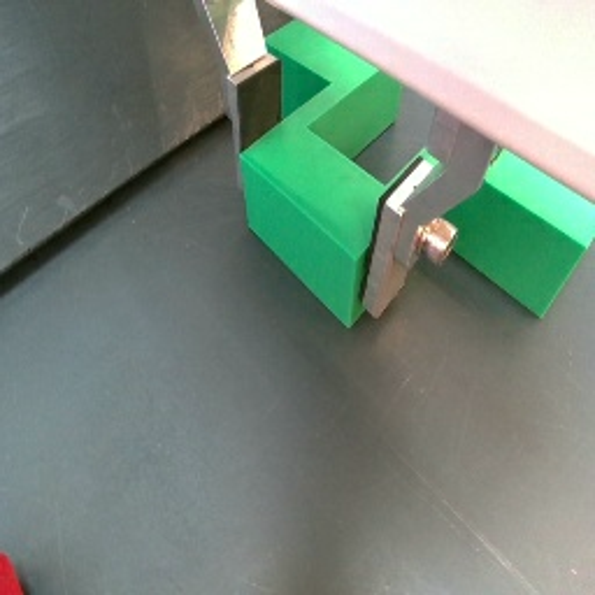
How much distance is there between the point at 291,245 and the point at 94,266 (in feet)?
0.289

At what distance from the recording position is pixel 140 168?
17.7cm

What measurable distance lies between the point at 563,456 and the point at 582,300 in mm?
54

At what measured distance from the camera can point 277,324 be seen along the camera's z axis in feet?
0.464

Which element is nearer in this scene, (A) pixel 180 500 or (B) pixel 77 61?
(A) pixel 180 500

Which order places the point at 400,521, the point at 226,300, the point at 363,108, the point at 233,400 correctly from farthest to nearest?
the point at 363,108, the point at 226,300, the point at 233,400, the point at 400,521

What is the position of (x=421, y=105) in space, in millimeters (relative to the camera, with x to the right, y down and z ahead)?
(76, -84, 209)

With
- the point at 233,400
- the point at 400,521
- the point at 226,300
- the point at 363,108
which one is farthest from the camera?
the point at 363,108

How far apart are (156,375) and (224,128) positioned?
4.68 inches

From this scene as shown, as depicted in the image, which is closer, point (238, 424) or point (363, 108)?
point (238, 424)

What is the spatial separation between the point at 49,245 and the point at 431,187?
16.6 cm

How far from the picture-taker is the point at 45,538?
0.108 metres

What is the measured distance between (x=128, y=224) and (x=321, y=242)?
3.75 inches

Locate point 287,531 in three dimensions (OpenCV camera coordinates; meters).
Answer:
(-0.001, 0.051, 0.107)

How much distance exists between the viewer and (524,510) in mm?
107

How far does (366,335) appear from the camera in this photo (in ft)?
0.452

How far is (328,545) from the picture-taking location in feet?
0.343

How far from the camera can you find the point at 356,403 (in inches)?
4.92

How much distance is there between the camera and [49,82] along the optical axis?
15.8cm

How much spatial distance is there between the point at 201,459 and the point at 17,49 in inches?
5.90

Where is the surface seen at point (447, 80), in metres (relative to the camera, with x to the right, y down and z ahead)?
(0.028, -0.030, 0.065)

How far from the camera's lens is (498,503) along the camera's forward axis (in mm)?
108
